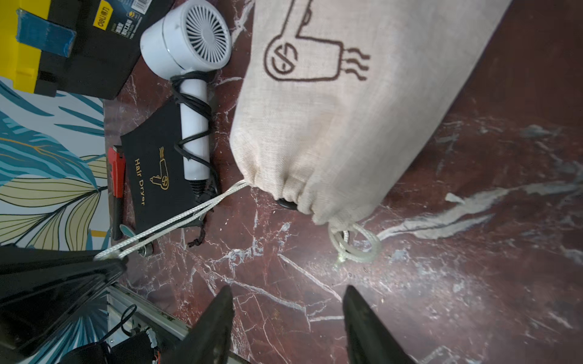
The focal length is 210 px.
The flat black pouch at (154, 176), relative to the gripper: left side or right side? left
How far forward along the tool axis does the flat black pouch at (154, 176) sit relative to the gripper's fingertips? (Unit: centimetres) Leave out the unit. 28.8
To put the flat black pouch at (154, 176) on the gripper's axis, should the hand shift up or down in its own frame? down
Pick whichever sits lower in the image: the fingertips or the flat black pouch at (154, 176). the fingertips
